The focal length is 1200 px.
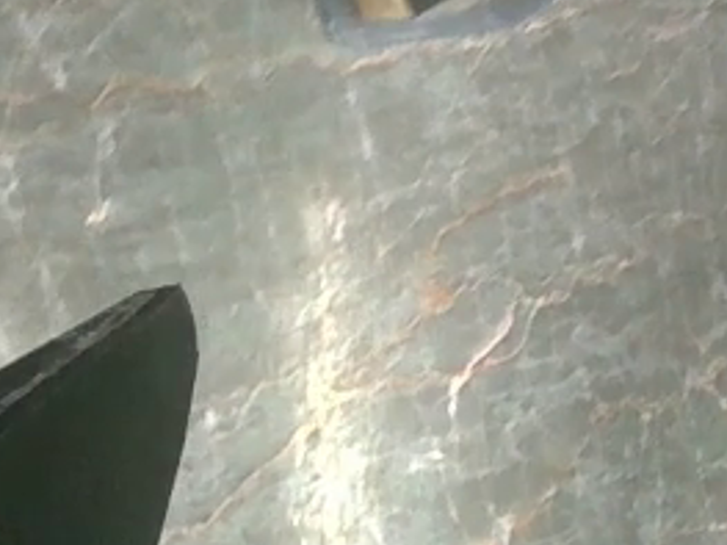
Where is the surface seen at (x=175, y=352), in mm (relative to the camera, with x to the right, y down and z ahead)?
(-21, 9, 147)

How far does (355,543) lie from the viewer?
34.1 cm

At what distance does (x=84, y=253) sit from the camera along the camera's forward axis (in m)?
0.290

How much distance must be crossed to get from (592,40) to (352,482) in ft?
0.545

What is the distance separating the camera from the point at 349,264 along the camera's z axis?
337 millimetres

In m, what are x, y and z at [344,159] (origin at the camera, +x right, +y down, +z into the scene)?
(-0.004, -0.032, 0.333)

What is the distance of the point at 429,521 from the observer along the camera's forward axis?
1.172 feet

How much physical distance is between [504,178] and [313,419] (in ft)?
0.319

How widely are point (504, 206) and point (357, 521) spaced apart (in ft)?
0.341

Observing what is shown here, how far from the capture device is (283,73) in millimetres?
320

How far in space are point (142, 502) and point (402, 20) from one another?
0.232 meters

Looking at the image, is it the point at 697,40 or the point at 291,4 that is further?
the point at 697,40

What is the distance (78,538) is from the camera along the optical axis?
11.9cm

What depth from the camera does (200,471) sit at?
0.311 m

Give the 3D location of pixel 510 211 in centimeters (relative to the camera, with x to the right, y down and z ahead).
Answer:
(4.6, -1.9, 37.3)

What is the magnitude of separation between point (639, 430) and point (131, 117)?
214mm

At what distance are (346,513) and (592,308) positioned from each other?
0.370 feet

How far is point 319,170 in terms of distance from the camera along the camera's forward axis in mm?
329

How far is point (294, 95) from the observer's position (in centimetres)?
32.3
